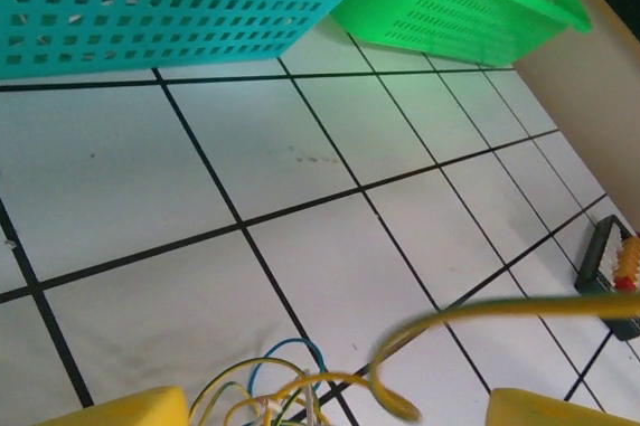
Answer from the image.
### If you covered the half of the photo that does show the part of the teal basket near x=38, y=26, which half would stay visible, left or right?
right

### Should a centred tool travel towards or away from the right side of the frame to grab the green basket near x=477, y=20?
towards

